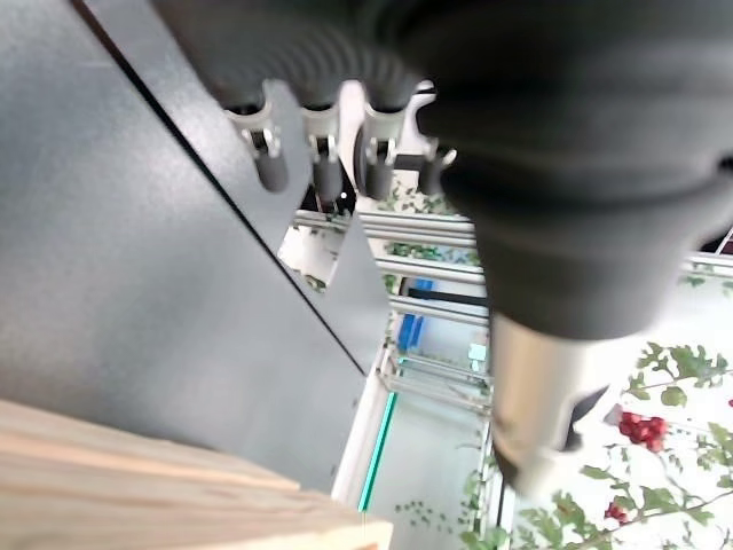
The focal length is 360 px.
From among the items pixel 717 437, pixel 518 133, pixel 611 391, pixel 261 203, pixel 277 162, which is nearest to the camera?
pixel 518 133

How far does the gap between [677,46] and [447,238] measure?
835 millimetres

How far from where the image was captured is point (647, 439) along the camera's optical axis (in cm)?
61.3

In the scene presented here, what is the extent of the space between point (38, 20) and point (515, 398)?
0.193 meters

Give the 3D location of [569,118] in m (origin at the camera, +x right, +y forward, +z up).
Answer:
(0.025, 0.046, 0.023)

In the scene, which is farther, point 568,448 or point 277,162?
point 277,162

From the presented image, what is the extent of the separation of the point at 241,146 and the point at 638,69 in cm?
21.5

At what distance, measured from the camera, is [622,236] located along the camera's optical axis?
5.3cm

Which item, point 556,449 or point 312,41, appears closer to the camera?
point 312,41

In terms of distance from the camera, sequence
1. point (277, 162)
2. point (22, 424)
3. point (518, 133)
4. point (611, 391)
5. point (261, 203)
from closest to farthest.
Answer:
point (518, 133) < point (611, 391) < point (22, 424) < point (277, 162) < point (261, 203)

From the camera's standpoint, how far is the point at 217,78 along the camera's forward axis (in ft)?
0.276

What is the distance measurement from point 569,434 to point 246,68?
111mm

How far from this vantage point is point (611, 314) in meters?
0.062

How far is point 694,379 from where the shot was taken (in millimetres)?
672

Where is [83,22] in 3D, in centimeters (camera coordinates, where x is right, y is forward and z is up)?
(-11.0, 13.3, 10.2)

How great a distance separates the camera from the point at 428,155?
0.145m

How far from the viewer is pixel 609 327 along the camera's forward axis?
2.52 inches

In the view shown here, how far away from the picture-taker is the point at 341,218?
35.5 cm

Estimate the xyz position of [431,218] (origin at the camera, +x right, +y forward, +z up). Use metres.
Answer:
(0.134, 0.854, 0.182)

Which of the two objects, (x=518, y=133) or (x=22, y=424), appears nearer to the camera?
(x=518, y=133)

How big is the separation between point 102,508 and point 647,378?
35.43 inches

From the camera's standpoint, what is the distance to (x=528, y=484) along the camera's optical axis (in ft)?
0.333
